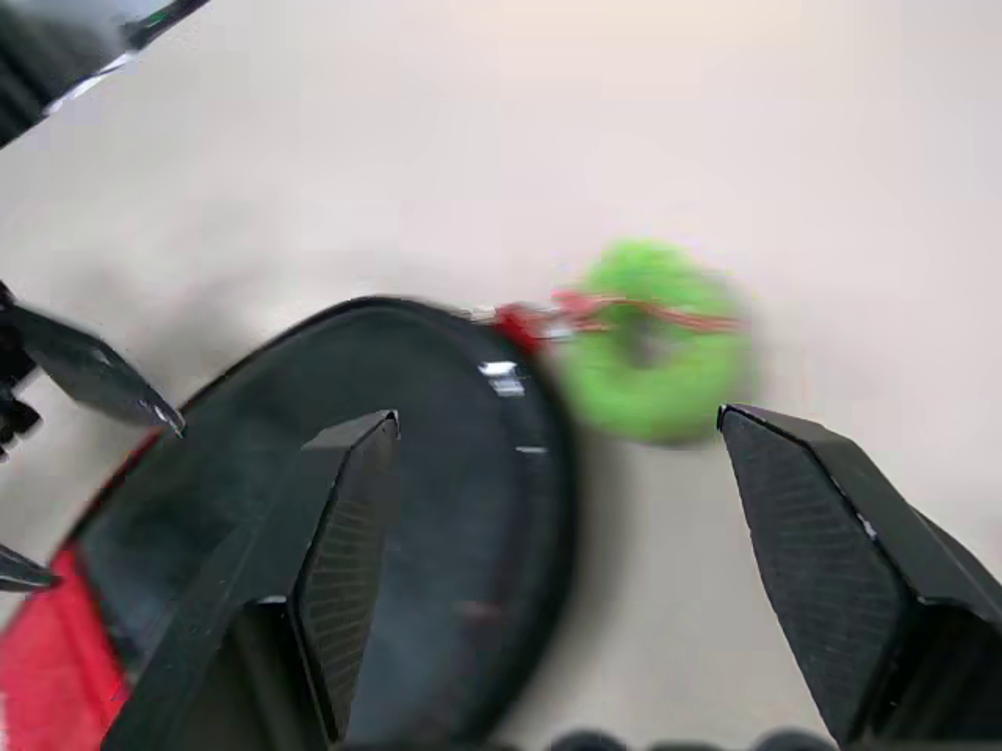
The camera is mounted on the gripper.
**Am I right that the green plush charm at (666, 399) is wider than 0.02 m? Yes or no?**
Yes.

